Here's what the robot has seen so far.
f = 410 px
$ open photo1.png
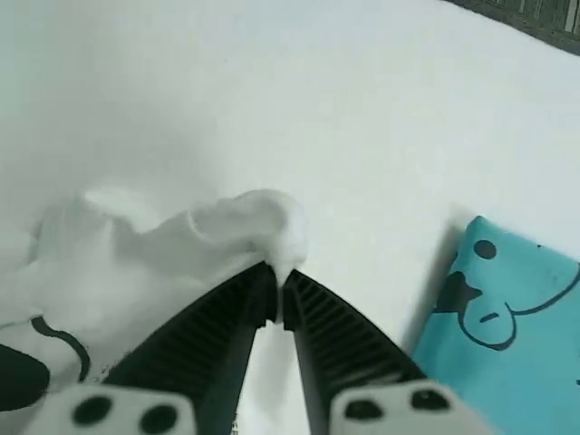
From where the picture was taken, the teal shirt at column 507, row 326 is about 198 mm away.
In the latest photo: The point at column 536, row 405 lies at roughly 194 mm from the camera.
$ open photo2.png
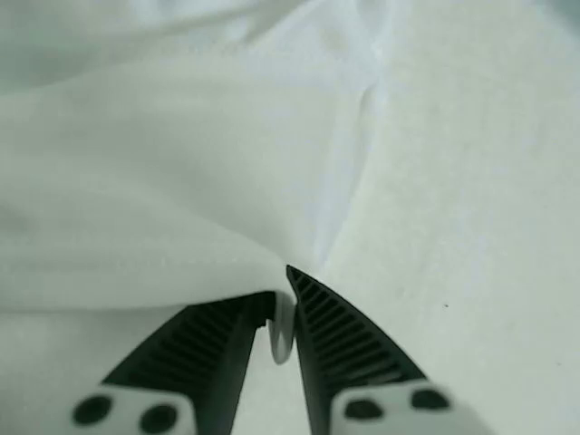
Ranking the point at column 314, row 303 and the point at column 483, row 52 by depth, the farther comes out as the point at column 483, row 52.
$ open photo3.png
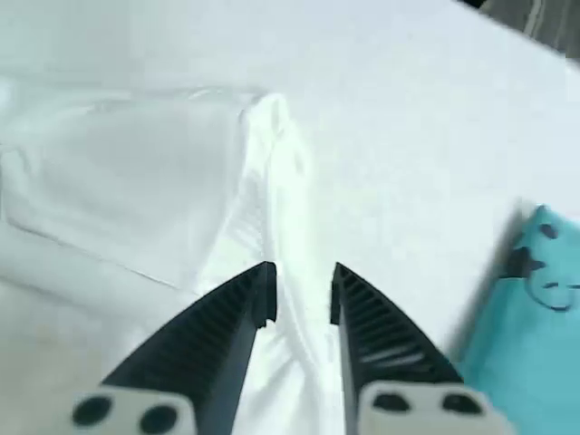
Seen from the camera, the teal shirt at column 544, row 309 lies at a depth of 227 mm.
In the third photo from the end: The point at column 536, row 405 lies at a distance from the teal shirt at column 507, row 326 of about 39 mm.
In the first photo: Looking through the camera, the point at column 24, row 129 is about 206 mm away.
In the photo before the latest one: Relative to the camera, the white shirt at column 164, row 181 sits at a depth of 130 mm.
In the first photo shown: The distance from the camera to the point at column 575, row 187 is 237 mm.
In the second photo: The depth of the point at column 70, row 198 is 125 mm.
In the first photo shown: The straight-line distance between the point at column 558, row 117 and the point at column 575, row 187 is 42 mm.
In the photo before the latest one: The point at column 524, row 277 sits 151 mm from the camera.
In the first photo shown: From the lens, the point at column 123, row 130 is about 211 mm away.
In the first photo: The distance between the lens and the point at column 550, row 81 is 246 mm.
